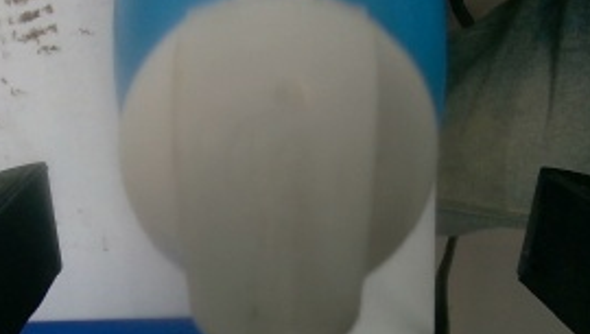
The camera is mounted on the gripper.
The point at [473, 249] sits 1.13 metres from the camera.
The range from the camera to the point at [486, 16] is 0.46 metres.
Looking at the point at [540, 42] and the point at [101, 287], the camera sits closer to the point at [101, 287].
A string stretched from the point at [560, 9] to the point at [486, 16] would measure 0.06 metres.
The distance between the lens and the point at [560, 9] is 0.42 metres.
The vector from the point at [473, 249] to the point at [540, 42] has a length of 0.79 metres.
The distance of the point at [9, 284] from the point at [101, 287] is about 0.28 metres.
